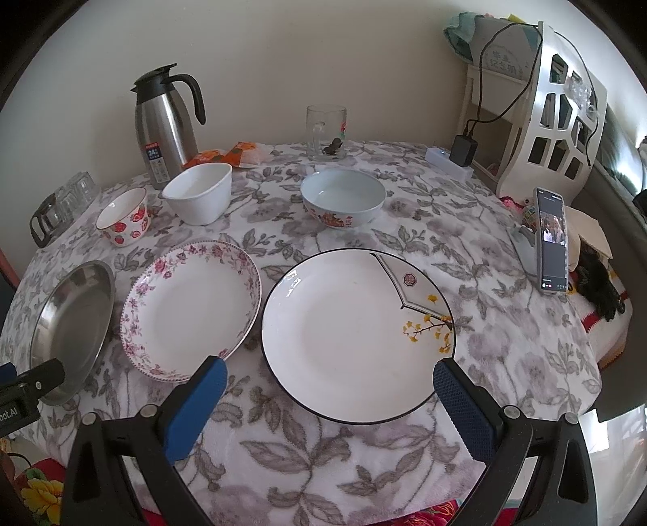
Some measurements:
- Tell which is farther away: the point at (296, 138) or the point at (196, 219).
a: the point at (296, 138)
b: the point at (196, 219)
- a
- For the log: distance between the point at (377, 448) and the point at (385, 481)?
a: 0.2 inches
b: 0.3 inches
c: 1.3 inches
d: 0.7 inches
- c
- From where this photo was taken, how far away is the point at (516, 355)?
a: 17.5 inches
b: 70.2 inches
c: 35.1 inches
d: 8.7 inches
- d
- Nearer to camera: the point at (377, 448), or the point at (290, 190)?
a: the point at (377, 448)
b: the point at (290, 190)
- a
- which is deeper the point at (385, 481) or the point at (134, 230)
a: the point at (134, 230)
b: the point at (385, 481)
- a
- how far away is the point at (290, 190) from the point at (516, 355)
a: 9.8 inches
b: 16.3 inches
- b
